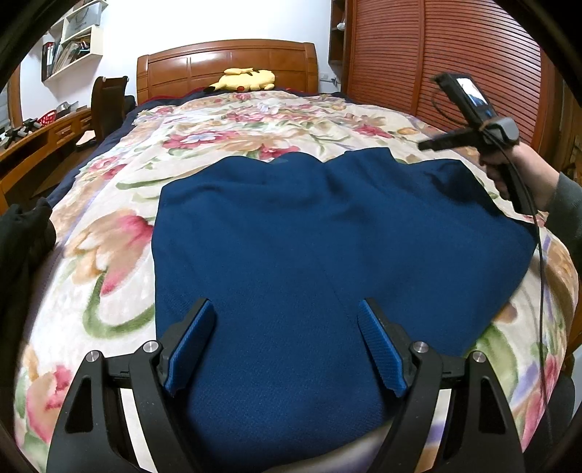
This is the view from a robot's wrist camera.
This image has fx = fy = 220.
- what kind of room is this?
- a bedroom
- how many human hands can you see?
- one
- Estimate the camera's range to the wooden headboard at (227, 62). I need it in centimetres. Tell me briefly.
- I'd say 119.8 cm.
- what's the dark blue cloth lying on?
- the floral bedspread
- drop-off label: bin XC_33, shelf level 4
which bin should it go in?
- XC_33
